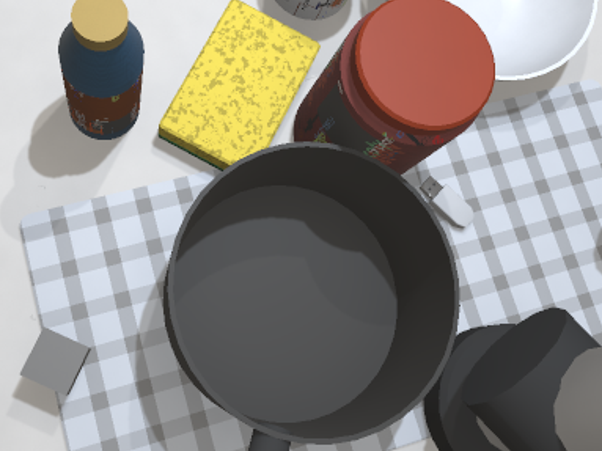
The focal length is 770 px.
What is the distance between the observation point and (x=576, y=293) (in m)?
0.588

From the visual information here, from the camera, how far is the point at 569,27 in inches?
23.12

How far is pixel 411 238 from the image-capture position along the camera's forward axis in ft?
1.666

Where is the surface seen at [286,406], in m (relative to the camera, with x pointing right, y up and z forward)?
(-0.010, -0.117, 0.522)

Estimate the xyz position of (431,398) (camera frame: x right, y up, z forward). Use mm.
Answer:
(84, -112, 530)

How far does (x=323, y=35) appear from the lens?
0.583 m

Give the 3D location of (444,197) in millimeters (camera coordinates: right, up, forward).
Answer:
(102, 21, 568)

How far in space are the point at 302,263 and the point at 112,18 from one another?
224 mm

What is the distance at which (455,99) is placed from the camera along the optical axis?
42.6 cm

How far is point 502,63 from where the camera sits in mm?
594

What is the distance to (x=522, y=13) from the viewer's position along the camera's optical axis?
616mm

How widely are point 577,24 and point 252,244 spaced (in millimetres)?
293

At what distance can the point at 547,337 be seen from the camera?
1.481ft

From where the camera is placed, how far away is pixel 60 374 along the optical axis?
0.467 metres
